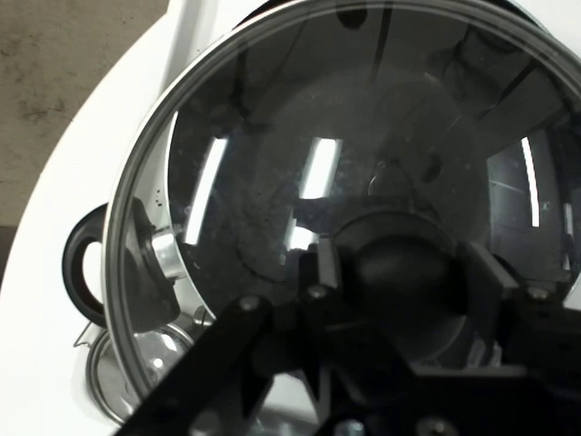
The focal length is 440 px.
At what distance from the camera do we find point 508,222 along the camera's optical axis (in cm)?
20.8

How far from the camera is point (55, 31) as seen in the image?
1.224m

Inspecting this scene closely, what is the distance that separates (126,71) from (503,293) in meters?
0.382

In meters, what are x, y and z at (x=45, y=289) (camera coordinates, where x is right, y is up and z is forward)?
(-0.233, -0.068, 0.436)

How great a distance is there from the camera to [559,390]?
8.0 cm

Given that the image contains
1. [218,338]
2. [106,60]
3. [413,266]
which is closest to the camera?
[218,338]

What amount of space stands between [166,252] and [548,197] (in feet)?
0.610

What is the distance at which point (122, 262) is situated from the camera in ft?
0.701

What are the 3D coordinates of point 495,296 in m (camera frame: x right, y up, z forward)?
(0.062, -0.024, 0.131)

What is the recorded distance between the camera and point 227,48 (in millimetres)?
204

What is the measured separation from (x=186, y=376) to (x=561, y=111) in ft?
0.667

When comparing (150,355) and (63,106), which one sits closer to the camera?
(150,355)

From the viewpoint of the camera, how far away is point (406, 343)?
0.153m

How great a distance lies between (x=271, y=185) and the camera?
212 millimetres

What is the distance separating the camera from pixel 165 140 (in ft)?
0.702

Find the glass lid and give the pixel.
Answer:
(374, 138)

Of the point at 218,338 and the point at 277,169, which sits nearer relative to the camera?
the point at 218,338

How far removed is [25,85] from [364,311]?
1388mm
